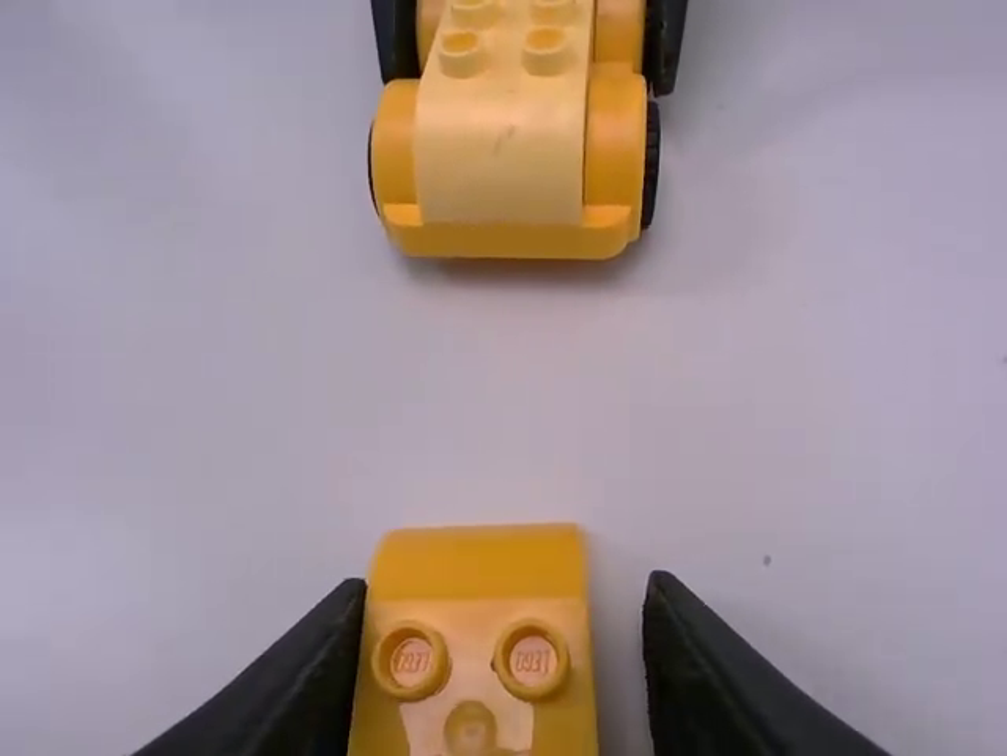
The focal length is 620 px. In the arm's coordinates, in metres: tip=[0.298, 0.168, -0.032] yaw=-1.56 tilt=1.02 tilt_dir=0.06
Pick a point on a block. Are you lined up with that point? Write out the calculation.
Block: pixel (475, 564)
Going straight down, the gripper lands at: (509, 611)
Error right in the image ≈ -0.005 m
Error up in the image ≈ 0.005 m
Image right, in the arm's axes = (cos(yaw), sin(yaw)) = (cos(-1.56), sin(-1.56)) = (0.011, -1.000)
Image up, in the arm's axes = (-sin(yaw), cos(yaw)) = (1.000, 0.011)
Move = error right × image right + error up × image up = -0.005 × (0.011, -1.000) + 0.005 × (1.000, 0.011) = (0.005, 0.005) m
Goal = tip + move = (0.298, 0.168) + (0.005, 0.005) = (0.303, 0.173) m
Length of the move = √(0.005² + 0.005²) = 0.007 m
Lined up (within 0.02 m)? 0.007 < 0.02, so yes
